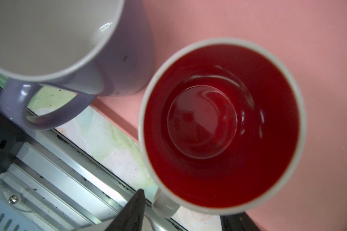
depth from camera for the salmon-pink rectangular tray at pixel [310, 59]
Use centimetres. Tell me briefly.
About 13.9 centimetres from the camera.
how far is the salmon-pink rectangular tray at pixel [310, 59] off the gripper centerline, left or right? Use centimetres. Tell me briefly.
Close to 14.1 centimetres right.
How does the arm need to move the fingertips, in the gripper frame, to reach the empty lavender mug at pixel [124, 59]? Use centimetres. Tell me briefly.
You'd move 3.3 centimetres left, 8.4 centimetres up and 2.4 centimetres forward.
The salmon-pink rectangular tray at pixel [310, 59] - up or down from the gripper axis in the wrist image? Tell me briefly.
Camera frame says up.
